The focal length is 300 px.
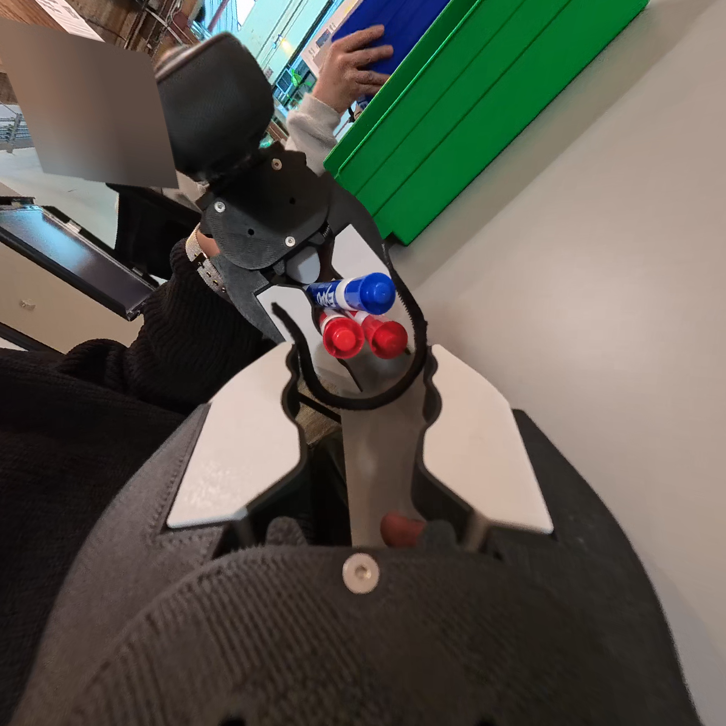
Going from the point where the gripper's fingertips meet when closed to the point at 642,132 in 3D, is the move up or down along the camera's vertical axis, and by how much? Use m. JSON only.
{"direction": "up", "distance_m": 0.131}

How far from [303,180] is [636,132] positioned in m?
0.205

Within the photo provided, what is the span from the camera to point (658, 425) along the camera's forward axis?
107 mm

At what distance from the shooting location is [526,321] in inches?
6.63

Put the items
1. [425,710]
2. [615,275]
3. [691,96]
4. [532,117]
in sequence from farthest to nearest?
[532,117] > [691,96] > [615,275] > [425,710]

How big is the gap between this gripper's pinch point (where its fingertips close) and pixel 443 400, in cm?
6.0

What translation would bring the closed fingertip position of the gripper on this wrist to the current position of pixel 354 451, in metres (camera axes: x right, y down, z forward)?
(-0.005, 0.069, 0.067)

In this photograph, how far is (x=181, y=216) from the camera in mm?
745

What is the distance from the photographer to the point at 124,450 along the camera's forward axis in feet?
0.868

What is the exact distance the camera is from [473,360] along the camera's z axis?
18.1 cm

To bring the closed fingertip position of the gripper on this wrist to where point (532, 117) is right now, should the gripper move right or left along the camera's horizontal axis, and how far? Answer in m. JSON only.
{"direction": "right", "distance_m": 0.156}

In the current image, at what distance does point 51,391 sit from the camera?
253 millimetres

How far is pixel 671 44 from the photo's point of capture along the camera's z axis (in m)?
0.205

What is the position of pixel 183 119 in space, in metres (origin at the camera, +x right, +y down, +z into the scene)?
(-0.056, -0.077, 0.096)

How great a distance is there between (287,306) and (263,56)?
265.52 inches

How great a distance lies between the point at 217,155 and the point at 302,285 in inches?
4.55

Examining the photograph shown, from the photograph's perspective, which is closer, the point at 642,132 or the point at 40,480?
the point at 642,132

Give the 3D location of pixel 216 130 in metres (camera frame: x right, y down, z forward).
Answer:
(-0.048, -0.077, 0.100)

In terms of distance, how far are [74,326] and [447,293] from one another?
3.887m

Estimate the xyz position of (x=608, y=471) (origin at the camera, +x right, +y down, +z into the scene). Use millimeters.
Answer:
(88, 39, 109)

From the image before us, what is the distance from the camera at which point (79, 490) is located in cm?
22.5

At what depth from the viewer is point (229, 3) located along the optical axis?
4564 millimetres

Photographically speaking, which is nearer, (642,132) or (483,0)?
(642,132)

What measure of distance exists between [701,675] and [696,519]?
0.122ft

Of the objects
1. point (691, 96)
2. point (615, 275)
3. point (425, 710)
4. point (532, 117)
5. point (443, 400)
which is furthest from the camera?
point (532, 117)

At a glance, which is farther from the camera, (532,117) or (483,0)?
(532,117)
